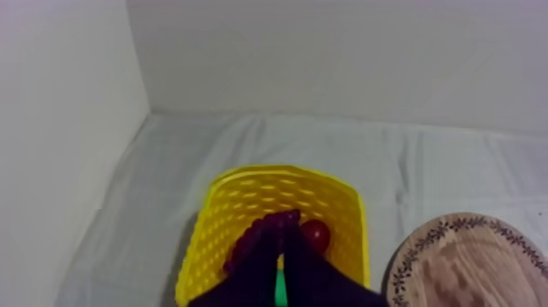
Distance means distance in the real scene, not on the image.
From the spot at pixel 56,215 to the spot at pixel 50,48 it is 9.6 inches.
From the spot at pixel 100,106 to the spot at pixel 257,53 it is 12.0 inches.
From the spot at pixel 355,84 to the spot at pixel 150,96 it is 17.4 inches.
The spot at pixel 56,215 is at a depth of 15.1 inches.
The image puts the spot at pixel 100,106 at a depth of 19.3 inches.
